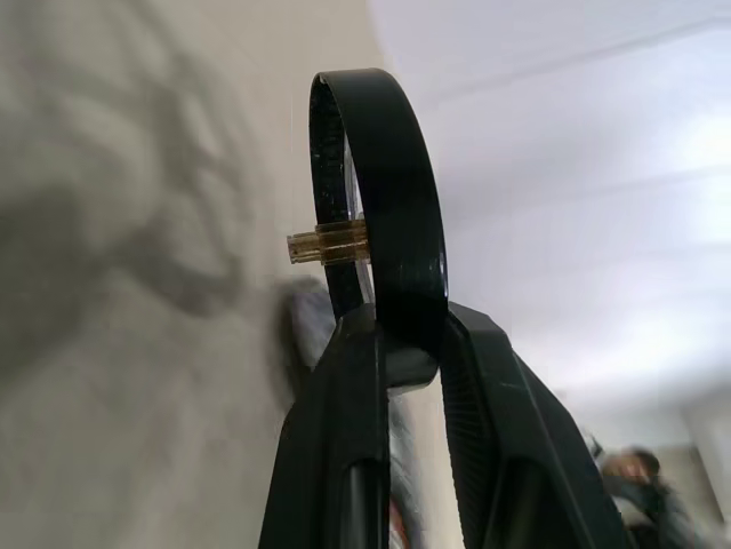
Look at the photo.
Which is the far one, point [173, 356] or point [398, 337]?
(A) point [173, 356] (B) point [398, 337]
A
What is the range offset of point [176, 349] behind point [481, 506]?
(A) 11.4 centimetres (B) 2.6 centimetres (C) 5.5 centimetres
C
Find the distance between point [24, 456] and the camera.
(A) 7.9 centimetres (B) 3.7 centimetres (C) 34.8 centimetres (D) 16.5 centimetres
A
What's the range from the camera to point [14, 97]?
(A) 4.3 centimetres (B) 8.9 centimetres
B
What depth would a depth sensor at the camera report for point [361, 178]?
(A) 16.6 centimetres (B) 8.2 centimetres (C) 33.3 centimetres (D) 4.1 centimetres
B
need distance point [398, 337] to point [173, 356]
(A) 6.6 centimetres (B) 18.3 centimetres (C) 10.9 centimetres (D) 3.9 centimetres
A
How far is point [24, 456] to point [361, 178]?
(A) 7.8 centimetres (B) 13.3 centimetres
A
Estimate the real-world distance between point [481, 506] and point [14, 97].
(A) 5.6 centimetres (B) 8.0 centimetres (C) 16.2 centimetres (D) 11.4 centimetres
D
